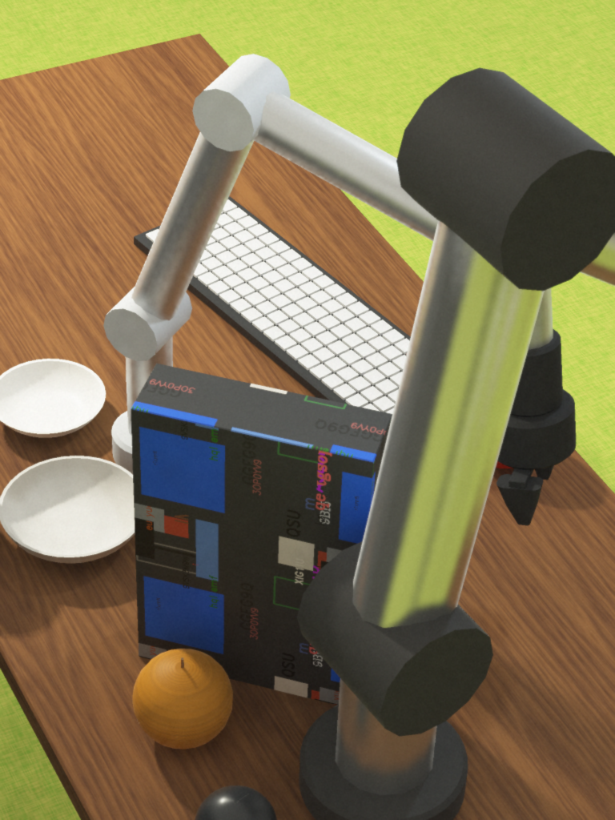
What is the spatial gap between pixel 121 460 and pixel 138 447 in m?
0.333

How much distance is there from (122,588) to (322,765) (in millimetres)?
290

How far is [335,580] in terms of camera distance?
156.7 centimetres

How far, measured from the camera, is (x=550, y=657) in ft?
5.938

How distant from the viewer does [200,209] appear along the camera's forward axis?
1.748m

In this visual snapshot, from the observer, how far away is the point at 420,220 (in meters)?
1.656

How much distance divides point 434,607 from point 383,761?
0.545ft

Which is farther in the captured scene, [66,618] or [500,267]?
[66,618]

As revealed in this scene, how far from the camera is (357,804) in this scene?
1637mm

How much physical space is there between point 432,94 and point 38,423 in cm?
78.5

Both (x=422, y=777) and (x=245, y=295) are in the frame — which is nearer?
(x=422, y=777)

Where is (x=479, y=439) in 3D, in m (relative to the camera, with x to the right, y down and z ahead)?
(0.118, 0.020, 1.431)

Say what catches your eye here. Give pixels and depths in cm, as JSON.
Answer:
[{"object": "box", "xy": [244, 519], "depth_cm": 165.2}]

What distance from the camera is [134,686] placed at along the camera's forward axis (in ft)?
5.591

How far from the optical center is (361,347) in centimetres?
210.3

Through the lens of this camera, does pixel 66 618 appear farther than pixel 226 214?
No

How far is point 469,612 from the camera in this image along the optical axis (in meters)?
1.849

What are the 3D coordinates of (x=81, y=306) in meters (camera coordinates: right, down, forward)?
(-0.236, -0.108, 2.167)
